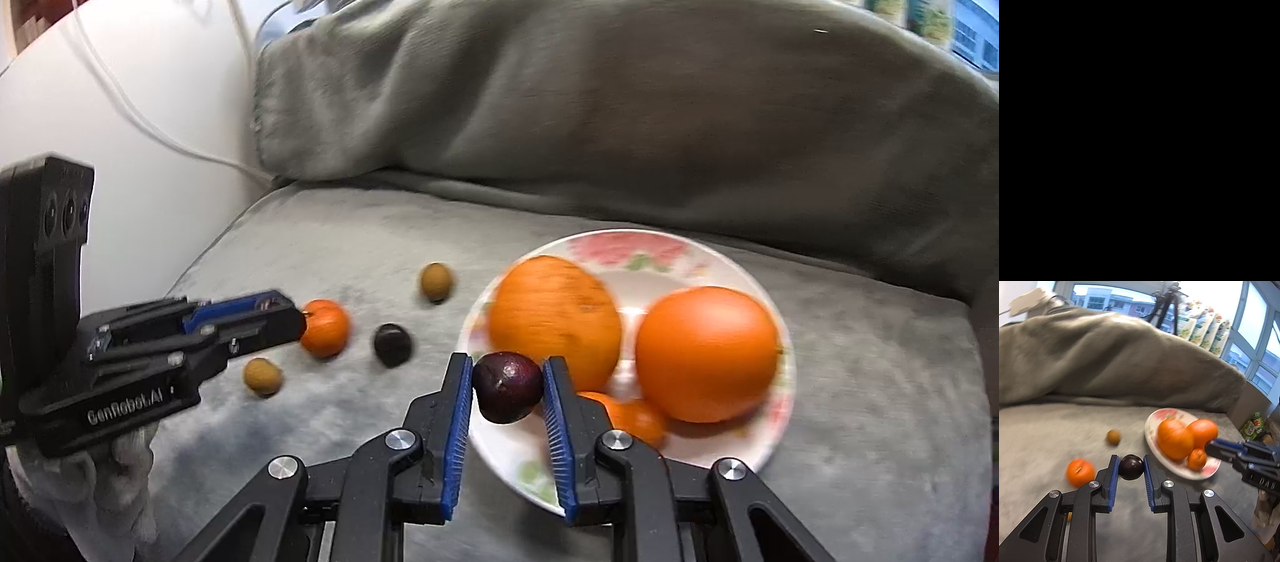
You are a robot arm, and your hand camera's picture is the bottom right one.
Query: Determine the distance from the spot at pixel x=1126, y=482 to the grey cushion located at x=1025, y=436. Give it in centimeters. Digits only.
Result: 19.7
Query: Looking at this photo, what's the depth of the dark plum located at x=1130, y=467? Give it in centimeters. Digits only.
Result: 10.5
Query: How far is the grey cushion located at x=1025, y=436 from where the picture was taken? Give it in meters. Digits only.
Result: 0.175
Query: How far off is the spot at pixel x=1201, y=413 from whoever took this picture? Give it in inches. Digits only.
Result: 16.4
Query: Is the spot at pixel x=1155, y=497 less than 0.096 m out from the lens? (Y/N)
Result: Y
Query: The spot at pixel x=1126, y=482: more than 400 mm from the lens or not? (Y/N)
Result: N
